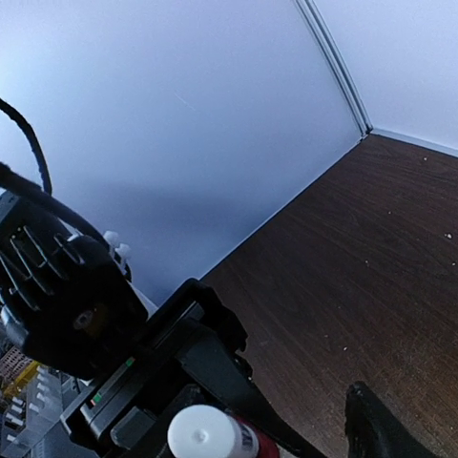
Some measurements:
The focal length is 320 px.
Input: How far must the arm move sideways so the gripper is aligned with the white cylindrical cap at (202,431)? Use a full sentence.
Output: The left-right offset of the white cylindrical cap at (202,431) with respect to the end effector is 0.017 m left.
